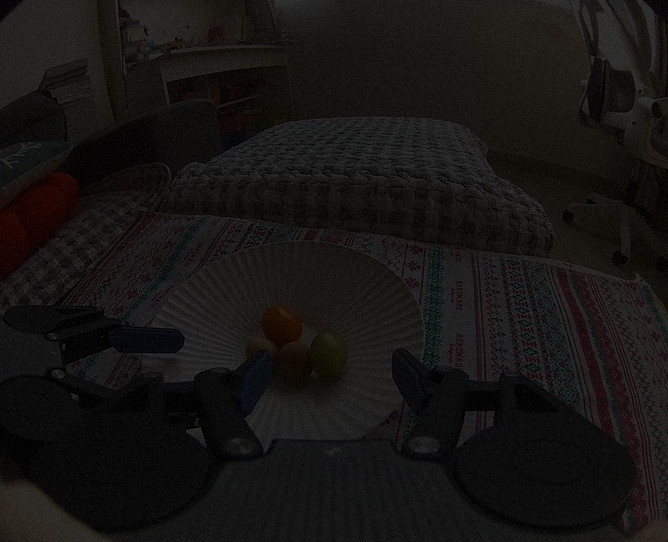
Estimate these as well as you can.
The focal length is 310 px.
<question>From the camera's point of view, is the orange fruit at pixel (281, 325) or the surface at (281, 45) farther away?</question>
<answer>the surface at (281, 45)</answer>
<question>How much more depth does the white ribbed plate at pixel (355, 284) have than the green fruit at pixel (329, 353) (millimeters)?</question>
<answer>~61 millimeters</answer>
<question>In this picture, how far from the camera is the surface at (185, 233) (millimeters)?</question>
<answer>~375 millimeters</answer>
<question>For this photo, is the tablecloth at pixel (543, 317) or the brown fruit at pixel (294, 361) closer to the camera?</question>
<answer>the brown fruit</answer>
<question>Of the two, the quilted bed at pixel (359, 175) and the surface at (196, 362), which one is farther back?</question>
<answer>the quilted bed at pixel (359, 175)</answer>
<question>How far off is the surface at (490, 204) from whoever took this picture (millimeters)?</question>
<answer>~339 millimeters</answer>
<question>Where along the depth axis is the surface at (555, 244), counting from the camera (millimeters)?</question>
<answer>~915 millimeters</answer>
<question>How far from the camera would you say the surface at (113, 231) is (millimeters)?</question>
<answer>~408 millimeters</answer>
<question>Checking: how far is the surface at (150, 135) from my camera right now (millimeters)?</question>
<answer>~449 millimeters</answer>
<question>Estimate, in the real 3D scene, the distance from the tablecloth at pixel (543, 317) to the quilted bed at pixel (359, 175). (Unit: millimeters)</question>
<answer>~275 millimeters</answer>
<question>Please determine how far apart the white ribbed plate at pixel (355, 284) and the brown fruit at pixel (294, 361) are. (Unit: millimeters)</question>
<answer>~87 millimeters</answer>
